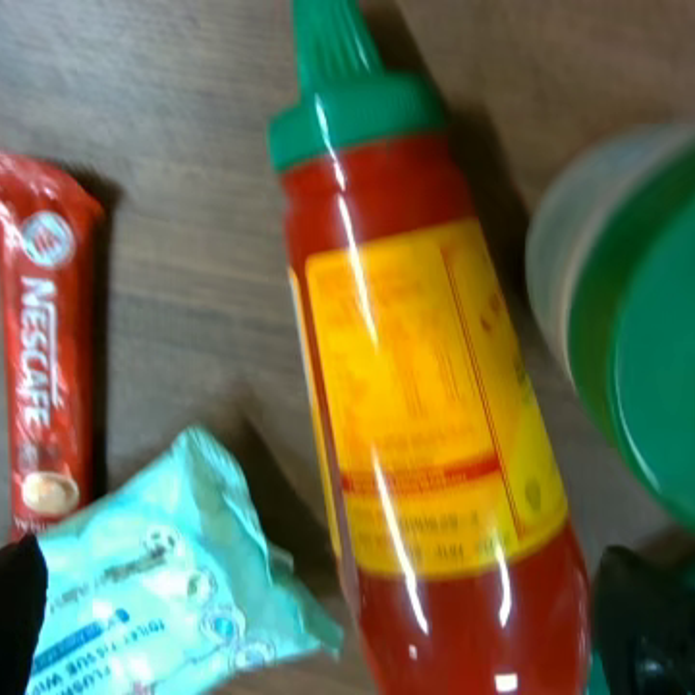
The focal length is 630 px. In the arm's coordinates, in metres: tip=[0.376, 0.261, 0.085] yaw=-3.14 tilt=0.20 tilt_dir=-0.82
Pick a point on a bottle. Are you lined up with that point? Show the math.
Bottle: pixel (454, 543)
Spot straight below the gripper: (347, 449)
Error right in the picture ≈ 0.024 m
Error up in the picture ≈ -0.016 m
Picture right, in the arm's axes = (cos(yaw), sin(yaw)) = (cos(-3.14), sin(-3.14)) = (-1.000, -0.002)
Picture up, in the arm's axes = (-sin(yaw), cos(yaw)) = (0.002, -1.000)
Move = error right × picture right + error up × picture up = 0.024 × (-1.000, -0.002) + (-0.016) × (0.002, -1.000) = (-0.024, 0.016) m
New position = tip + move = (0.376, 0.261) + (-0.024, 0.016) = (0.352, 0.277) m
Distance to move = √((-0.024)² + 0.016²) = 0.029 m
Lined up (within 0.02 m)? 0.029 ≥ 0.02, so no
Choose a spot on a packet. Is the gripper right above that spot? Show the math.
Packet: pixel (180, 609)
Spot straight below the gripper: (347, 449)
Error right in the picture ≈ -0.050 m
Error up in the picture ≈ -0.065 m
Picture right, in the arm's axes = (cos(yaw), sin(yaw)) = (cos(-3.14), sin(-3.14)) = (-1.000, -0.002)
Picture up, in the arm's axes = (-sin(yaw), cos(yaw)) = (0.002, -1.000)
Move = error right × picture right + error up × picture up = -0.050 × (-1.000, -0.002) + (-0.065) × (0.002, -1.000) = (0.050, 0.065) m
New position = tip + move = (0.376, 0.261) + (0.050, 0.065) = (0.426, 0.326) m
Distance to move = √(0.050² + 0.065²) = 0.082 m
Lined up (within 0.02 m)? 0.082 ≥ 0.02, so no
